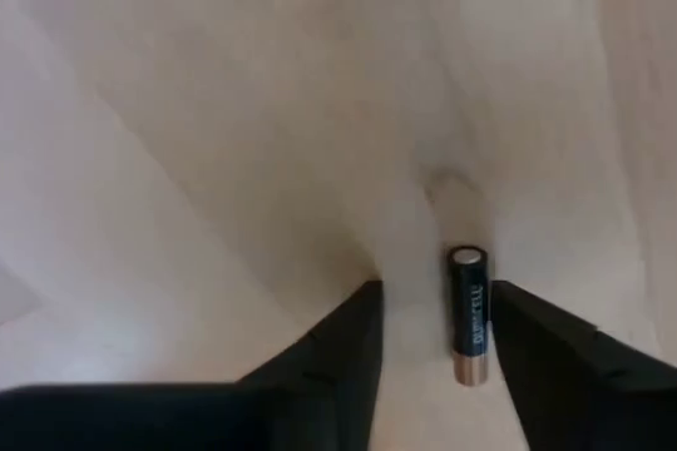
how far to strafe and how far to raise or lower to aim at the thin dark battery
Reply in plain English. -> Approximately 6 mm right and 10 mm up.
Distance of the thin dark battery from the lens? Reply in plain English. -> The thin dark battery sits about 92 mm away.
